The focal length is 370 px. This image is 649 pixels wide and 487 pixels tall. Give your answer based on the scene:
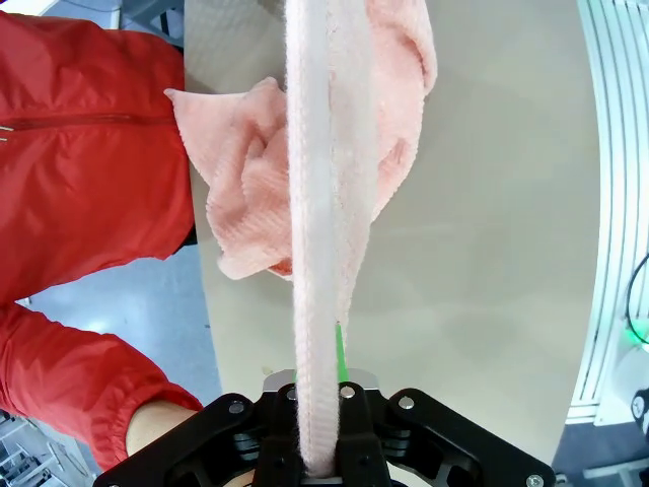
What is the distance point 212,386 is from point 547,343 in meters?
1.75

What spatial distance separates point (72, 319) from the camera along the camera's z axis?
2.13 metres

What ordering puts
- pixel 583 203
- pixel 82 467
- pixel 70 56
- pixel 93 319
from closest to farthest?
pixel 70 56, pixel 583 203, pixel 93 319, pixel 82 467

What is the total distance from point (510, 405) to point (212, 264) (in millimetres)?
517

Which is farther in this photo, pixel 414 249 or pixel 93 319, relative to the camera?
pixel 93 319

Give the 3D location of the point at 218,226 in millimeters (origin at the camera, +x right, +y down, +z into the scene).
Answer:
(-133, -28, 452)

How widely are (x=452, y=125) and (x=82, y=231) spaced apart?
0.48 meters

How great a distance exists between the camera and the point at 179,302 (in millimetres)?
1757

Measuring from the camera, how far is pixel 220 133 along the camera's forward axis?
1.705ft

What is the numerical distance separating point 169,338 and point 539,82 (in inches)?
77.13

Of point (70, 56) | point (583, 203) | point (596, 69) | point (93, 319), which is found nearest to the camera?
point (70, 56)

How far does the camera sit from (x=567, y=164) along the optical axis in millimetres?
387

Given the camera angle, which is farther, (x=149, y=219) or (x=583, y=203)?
(x=149, y=219)

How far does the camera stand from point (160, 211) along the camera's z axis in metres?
0.52

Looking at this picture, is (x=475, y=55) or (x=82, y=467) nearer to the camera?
(x=475, y=55)

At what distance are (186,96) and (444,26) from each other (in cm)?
37.2

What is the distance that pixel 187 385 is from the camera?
1.88 m

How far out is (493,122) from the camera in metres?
0.41

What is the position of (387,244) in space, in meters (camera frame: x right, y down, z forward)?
(0.085, -0.007, 0.481)

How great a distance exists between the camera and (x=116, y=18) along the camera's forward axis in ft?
5.05

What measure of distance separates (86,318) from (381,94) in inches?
95.35

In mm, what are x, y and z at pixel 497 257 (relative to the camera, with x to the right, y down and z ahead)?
(225, 10, 441)

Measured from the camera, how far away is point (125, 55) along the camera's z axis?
1.362ft
